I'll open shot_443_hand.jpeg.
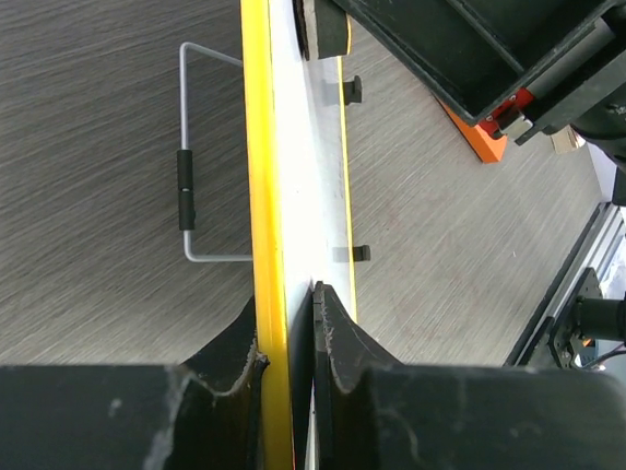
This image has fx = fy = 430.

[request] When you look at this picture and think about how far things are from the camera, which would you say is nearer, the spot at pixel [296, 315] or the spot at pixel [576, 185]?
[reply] spot at pixel [296, 315]
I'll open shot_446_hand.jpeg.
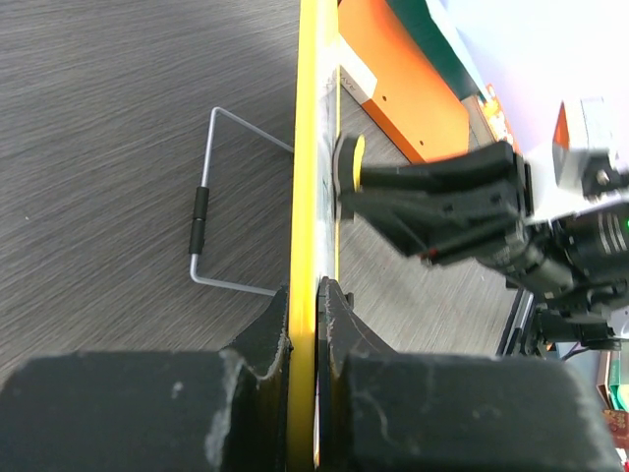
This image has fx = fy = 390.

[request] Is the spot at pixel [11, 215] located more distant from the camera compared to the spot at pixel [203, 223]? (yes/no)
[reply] no
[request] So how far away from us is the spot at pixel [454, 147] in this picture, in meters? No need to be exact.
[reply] 0.63
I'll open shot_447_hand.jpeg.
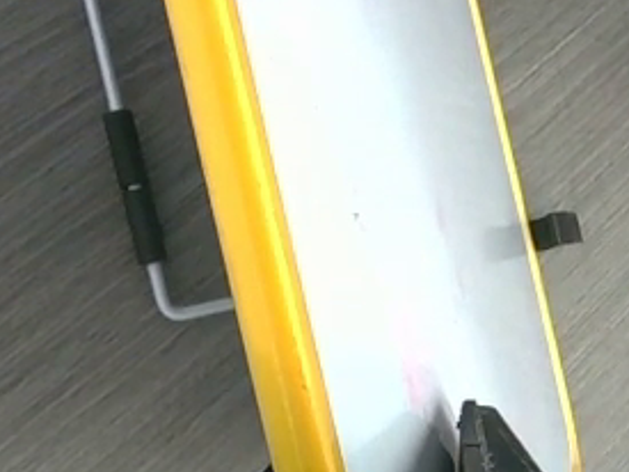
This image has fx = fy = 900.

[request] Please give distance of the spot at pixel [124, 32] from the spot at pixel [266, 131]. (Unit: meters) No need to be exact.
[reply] 0.26
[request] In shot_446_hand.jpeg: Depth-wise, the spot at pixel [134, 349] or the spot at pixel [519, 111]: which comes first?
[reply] spot at pixel [134, 349]
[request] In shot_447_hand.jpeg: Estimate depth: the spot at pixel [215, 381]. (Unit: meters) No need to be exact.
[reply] 0.33
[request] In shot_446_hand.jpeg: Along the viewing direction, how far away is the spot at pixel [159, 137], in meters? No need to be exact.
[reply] 0.31
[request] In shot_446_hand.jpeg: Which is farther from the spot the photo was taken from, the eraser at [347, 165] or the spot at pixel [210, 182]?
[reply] spot at pixel [210, 182]
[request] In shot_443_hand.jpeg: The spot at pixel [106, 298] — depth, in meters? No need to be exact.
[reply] 0.27
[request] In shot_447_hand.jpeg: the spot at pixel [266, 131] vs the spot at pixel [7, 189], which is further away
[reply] spot at pixel [7, 189]
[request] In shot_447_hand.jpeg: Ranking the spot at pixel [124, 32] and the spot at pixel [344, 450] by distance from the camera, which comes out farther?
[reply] spot at pixel [124, 32]
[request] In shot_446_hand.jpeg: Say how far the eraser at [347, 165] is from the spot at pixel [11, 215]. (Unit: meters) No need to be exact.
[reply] 0.22
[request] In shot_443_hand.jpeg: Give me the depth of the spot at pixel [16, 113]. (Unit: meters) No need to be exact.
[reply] 0.24
